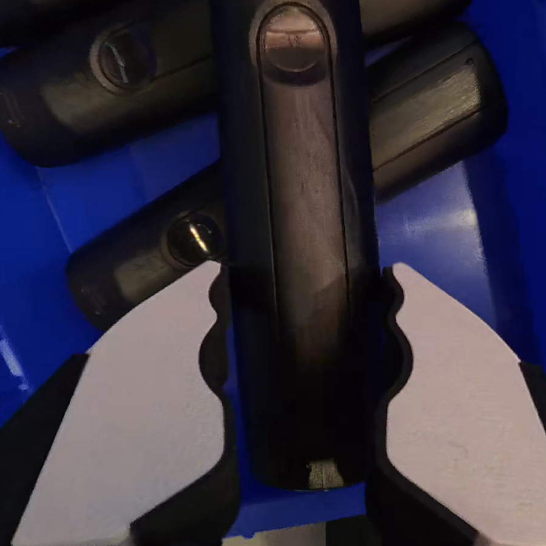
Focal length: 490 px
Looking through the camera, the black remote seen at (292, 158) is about 0.123 meters away.
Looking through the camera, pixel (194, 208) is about 0.186 meters away.
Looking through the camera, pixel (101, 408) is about 0.082 meters away.
